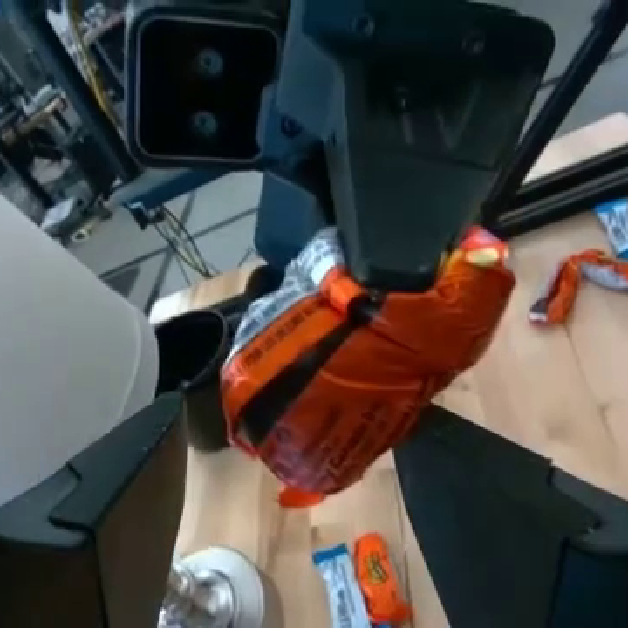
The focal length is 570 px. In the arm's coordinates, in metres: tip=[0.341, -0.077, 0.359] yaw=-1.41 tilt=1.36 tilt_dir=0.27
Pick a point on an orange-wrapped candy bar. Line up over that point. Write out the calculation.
Orange-wrapped candy bar: pixel (375, 367)
Spot straight below the gripper: (292, 417)
Gap right in the image: about 0.020 m
Gap up in the image: about -0.010 m, ignoring height (the point only appears above the landing spot because of the viewpoint)
Image right, in the arm's axes = (cos(yaw), sin(yaw)) = (cos(-1.41), sin(-1.41)) = (0.160, -0.987)
Image up, in the arm's axes = (-sin(yaw), cos(yaw)) = (0.987, 0.160)
Move = gap right * image right + gap up * image up = 0.020 * (0.160, -0.987) + (-0.010) * (0.987, 0.160) = (-0.007, -0.021) m
Target = tip + move = (0.341, -0.077) + (-0.007, -0.021) = (0.334, -0.098) m
Distance to move = sqrt((-0.007)^2 + (-0.021)^2) = 0.022 m
Lined up to begin with (within 0.02 m)? 0.022 >= 0.02, so no
